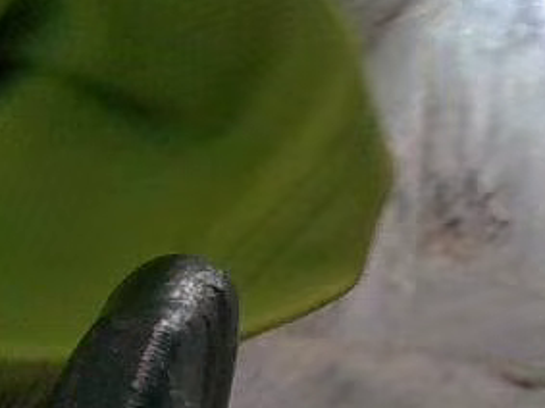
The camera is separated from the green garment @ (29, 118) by 125 millimetres.
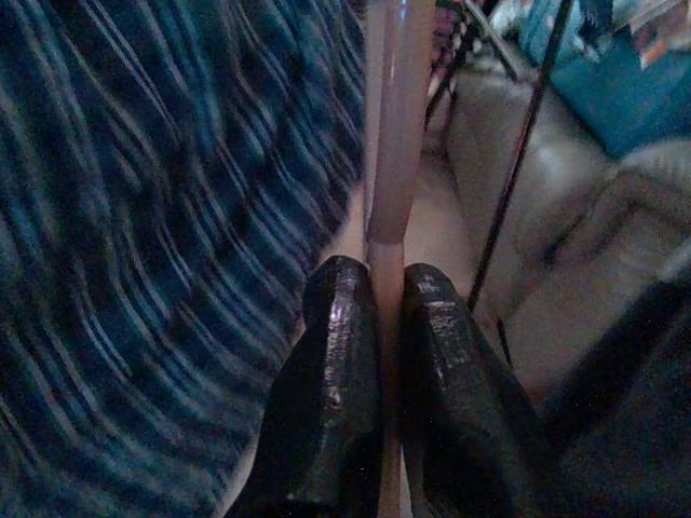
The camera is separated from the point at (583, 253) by 713 millimetres.
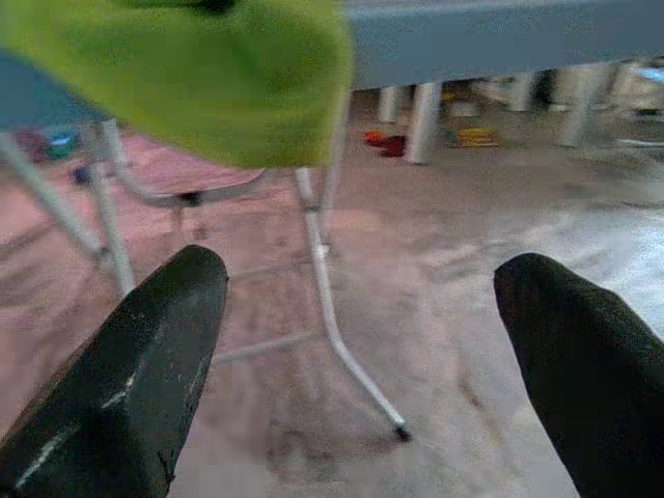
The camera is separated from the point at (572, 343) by 73 millimetres.
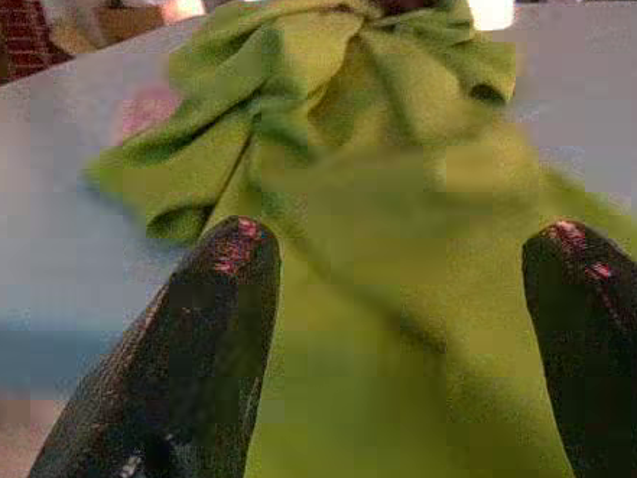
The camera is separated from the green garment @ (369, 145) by 243 millimetres.
